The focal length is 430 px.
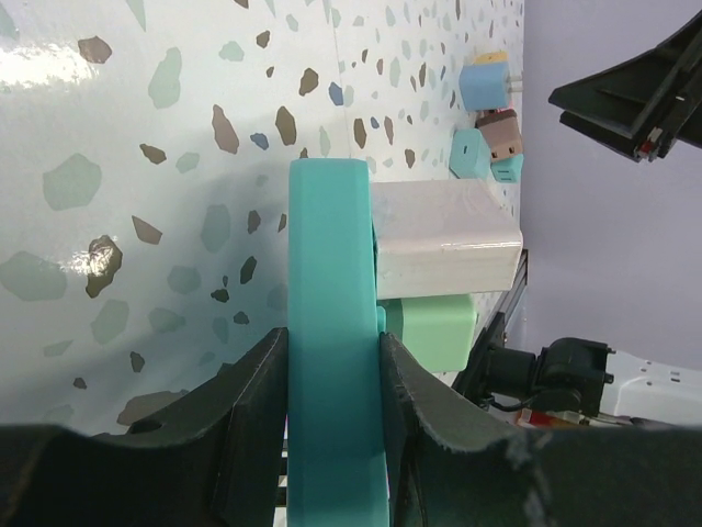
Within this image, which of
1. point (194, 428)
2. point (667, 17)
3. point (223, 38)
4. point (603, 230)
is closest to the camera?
point (194, 428)

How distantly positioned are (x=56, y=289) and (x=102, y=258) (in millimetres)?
17

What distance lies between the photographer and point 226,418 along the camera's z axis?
0.077m

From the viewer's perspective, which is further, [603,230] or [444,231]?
[603,230]

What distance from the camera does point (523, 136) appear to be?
27.63 inches

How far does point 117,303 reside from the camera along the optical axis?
148 mm

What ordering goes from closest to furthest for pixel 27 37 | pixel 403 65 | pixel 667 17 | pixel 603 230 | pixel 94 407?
pixel 27 37
pixel 94 407
pixel 403 65
pixel 667 17
pixel 603 230

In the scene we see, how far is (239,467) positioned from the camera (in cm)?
8.2

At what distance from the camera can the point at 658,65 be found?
325mm

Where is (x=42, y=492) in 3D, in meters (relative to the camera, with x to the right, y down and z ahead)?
(-0.027, 0.019, 0.036)

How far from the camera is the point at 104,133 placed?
0.138m

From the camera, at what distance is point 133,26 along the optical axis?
14.3 cm

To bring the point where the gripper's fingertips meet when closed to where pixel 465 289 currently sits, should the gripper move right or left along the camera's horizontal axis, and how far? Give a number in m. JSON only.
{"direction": "right", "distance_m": 0.051}

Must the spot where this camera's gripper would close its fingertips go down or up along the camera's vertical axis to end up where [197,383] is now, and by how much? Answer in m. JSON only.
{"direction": "down", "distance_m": 0.025}

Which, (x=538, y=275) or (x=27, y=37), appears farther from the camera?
(x=538, y=275)

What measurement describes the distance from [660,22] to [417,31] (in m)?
0.461

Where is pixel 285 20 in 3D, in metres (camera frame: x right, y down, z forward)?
(-0.035, -0.118, 0.203)

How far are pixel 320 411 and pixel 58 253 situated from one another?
3.71 inches

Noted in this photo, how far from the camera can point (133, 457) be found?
4.4 centimetres

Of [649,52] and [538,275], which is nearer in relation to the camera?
[649,52]

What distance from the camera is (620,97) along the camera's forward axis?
341 millimetres

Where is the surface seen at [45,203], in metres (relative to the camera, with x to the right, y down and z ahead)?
(-0.093, -0.019, 0.126)

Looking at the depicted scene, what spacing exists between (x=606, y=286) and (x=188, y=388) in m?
0.769

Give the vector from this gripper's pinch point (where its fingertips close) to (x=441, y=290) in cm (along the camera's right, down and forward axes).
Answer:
(4.1, -1.5, 2.1)

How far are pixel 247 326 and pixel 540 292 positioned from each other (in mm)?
736

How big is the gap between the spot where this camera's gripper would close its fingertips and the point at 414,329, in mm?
44

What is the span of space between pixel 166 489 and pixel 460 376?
0.511m
